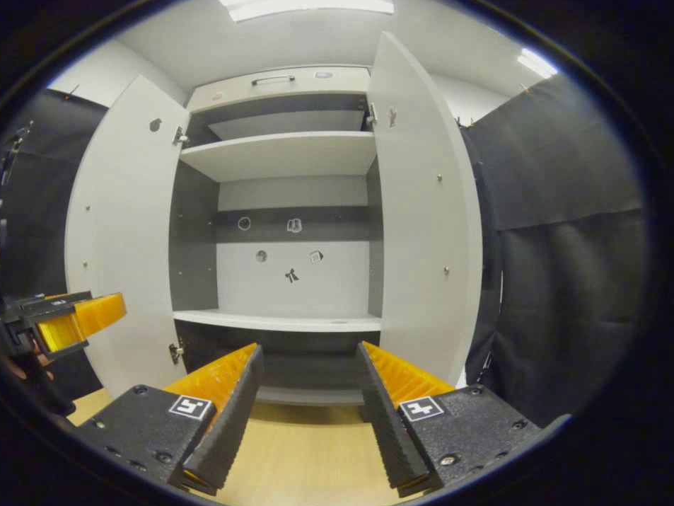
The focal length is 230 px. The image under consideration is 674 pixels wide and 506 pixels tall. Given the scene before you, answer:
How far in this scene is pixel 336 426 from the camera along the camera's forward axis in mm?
459

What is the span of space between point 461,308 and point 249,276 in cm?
65.1

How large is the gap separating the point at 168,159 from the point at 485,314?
141.1cm

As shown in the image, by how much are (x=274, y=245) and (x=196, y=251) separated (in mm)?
239

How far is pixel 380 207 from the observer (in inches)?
19.81

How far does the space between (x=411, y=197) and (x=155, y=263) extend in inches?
19.32

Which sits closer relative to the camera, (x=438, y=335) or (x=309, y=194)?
(x=438, y=335)

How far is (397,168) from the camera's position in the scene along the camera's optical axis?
30.8 cm

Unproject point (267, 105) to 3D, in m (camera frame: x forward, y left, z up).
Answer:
(0.446, 0.160, 0.430)

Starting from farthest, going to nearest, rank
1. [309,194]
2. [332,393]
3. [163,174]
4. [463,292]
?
[309,194] > [332,393] > [163,174] > [463,292]

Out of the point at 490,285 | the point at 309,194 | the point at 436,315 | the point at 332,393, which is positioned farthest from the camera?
the point at 490,285

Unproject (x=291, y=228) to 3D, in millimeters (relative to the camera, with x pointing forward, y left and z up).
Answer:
(686, 138, 85)

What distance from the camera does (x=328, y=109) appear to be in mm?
492

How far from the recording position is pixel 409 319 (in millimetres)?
279

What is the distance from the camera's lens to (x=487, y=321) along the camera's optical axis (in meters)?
0.948

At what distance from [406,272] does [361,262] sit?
0.397 metres

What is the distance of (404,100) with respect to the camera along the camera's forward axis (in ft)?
0.737

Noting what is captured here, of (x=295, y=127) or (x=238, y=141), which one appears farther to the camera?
(x=295, y=127)

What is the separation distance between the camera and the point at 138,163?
28.1 centimetres

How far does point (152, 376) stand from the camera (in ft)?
0.947

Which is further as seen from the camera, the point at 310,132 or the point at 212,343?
the point at 212,343

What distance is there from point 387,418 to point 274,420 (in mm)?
620

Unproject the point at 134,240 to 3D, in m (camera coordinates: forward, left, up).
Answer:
(0.301, 0.378, 0.031)
